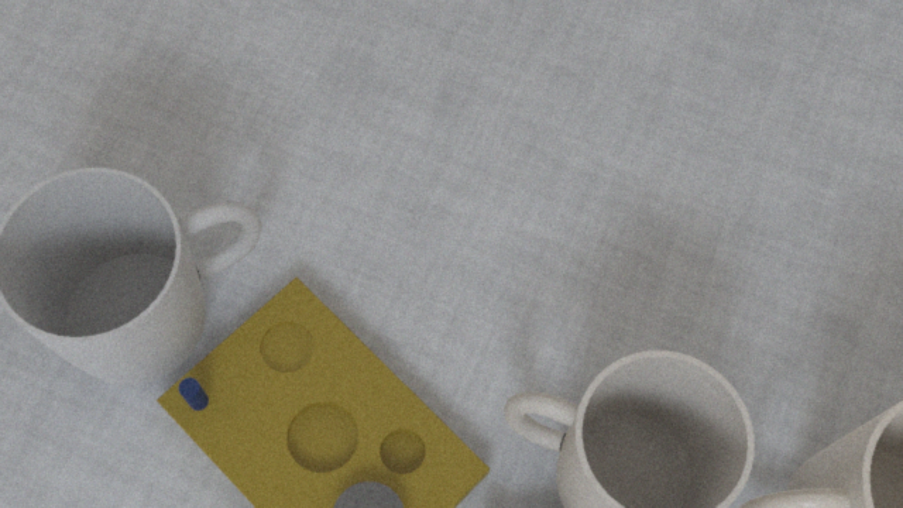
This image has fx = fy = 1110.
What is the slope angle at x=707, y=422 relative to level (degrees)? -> 89
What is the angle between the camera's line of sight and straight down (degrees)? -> 22
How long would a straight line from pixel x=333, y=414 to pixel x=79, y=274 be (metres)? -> 0.154
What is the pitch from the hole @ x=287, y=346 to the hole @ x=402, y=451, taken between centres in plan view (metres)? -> 0.080
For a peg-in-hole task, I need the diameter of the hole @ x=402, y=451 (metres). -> 0.022
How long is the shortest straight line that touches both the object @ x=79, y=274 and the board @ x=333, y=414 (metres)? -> 0.009
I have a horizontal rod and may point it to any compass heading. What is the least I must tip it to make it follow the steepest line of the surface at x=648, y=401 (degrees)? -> 88
